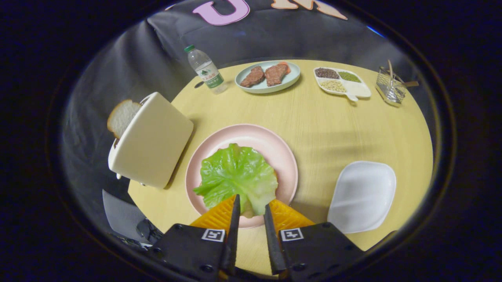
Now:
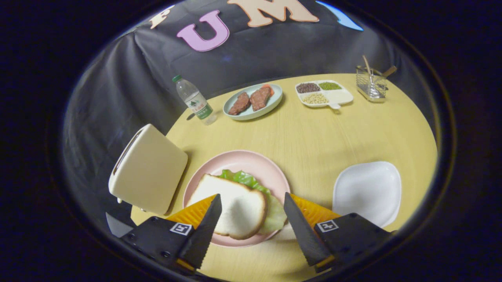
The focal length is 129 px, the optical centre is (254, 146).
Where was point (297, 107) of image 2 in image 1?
[313, 89]
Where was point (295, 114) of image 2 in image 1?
[311, 96]
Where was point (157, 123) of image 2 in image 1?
[164, 91]
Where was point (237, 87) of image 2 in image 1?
[251, 60]
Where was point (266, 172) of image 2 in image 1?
[275, 151]
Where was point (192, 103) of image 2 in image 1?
[203, 72]
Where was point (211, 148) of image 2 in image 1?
[219, 119]
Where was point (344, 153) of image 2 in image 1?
[353, 145]
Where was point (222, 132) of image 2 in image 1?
[232, 104]
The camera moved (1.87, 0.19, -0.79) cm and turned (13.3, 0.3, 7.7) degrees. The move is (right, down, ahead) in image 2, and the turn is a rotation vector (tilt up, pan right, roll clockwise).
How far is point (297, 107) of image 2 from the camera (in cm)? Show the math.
Same point in image 1: (313, 89)
Lens distortion: too large to triangulate
Depth by eye ≈ 35.0 cm
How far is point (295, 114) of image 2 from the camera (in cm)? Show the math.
Same point in image 1: (311, 96)
Lens distortion: too large to triangulate
Depth by eye ≈ 32.9 cm
